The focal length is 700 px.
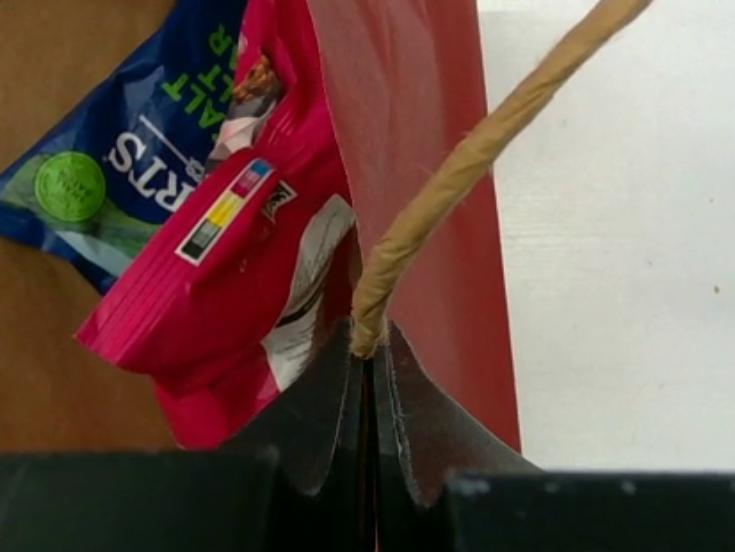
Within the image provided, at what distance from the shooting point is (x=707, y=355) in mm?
400

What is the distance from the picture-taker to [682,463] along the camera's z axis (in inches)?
15.56

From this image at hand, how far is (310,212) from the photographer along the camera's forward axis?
0.688 feet

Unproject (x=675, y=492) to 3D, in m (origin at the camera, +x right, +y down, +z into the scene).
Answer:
(0.014, 0.010, 0.033)

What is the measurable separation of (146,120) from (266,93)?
89 millimetres

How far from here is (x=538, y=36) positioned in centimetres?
42.1

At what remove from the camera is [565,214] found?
16.21 inches

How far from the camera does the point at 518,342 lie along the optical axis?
0.407m

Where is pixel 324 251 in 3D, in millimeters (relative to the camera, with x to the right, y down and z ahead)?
(-13, -7, 210)

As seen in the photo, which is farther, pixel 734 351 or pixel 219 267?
pixel 734 351

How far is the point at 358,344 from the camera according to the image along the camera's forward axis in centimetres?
12.4

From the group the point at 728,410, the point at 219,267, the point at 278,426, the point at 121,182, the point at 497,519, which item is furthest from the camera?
the point at 728,410

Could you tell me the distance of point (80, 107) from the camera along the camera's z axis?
28.2 centimetres

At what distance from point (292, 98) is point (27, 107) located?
129mm

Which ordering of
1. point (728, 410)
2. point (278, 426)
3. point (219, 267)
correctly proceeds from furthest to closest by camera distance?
point (728, 410), point (219, 267), point (278, 426)

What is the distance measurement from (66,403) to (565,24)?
346 mm

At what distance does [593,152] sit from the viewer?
414 millimetres

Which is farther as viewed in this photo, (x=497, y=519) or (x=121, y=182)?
(x=121, y=182)

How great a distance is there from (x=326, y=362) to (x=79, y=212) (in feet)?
0.655

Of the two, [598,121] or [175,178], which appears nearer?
[175,178]

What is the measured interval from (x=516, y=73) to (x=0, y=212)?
0.294 metres

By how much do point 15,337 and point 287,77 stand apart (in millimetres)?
147

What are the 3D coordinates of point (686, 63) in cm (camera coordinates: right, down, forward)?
(19.3, -12.9, 41.5)
